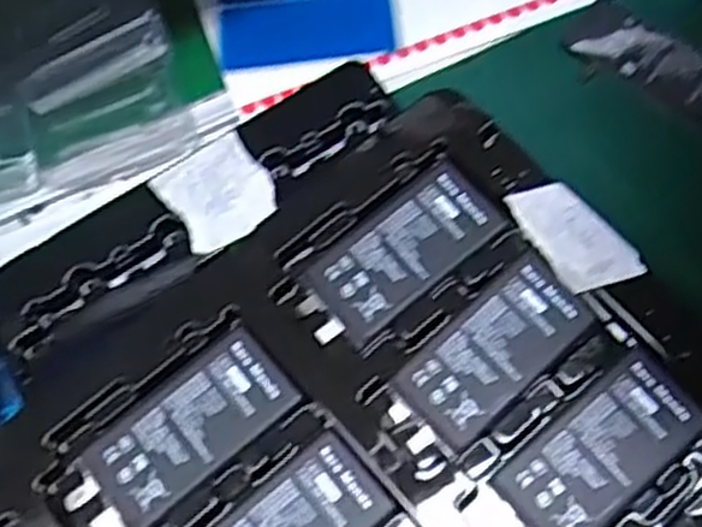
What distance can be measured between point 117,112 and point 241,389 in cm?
15.8

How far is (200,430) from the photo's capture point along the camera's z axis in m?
0.368

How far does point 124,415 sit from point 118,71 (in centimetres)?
16.5

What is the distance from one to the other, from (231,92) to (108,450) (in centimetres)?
18.9

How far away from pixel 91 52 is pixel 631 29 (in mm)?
265

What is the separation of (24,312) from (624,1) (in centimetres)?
32.6

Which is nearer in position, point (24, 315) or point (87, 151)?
point (24, 315)

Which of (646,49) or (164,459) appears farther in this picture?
(646,49)

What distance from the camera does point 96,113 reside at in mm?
440

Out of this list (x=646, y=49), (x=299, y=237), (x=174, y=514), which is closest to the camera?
(x=174, y=514)

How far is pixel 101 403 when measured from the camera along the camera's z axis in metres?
0.376

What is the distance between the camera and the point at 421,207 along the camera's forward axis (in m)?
0.397

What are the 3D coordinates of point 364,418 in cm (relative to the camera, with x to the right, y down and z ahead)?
(0.6, 6.3, 36.5)

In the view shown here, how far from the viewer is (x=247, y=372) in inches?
14.81

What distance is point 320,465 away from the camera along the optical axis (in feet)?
1.180

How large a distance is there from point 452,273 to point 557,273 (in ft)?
0.147

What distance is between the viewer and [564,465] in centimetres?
35.3

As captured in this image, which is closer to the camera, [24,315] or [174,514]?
[174,514]

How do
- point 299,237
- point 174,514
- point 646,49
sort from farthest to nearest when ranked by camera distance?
point 646,49 → point 299,237 → point 174,514

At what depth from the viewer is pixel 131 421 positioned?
1.222ft

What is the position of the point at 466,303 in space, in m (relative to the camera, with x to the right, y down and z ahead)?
(0.050, 0.017, 0.381)

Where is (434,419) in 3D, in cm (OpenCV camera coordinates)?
(3.4, 6.4, 36.4)

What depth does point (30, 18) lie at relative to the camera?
0.440 metres
